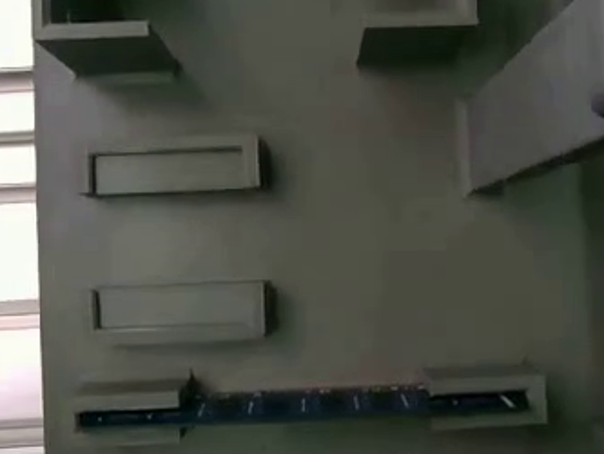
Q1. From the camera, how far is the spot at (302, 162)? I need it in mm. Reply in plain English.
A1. Measured from the camera, the spot at (302, 162) is 239 millimeters away.

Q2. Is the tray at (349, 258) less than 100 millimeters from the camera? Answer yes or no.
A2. No

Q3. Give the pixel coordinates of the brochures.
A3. No brochures in view, so I can't say.

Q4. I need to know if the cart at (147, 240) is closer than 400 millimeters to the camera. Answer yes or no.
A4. I can't tell, because I don't see any cart.

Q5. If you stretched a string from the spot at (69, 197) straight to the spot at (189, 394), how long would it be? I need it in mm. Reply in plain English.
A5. Straight-line distance, the spot at (69, 197) to the spot at (189, 394): 76 millimeters.

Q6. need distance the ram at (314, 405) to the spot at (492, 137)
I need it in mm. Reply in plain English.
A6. The direct distance between the ram at (314, 405) and the spot at (492, 137) works out to 96 millimeters.

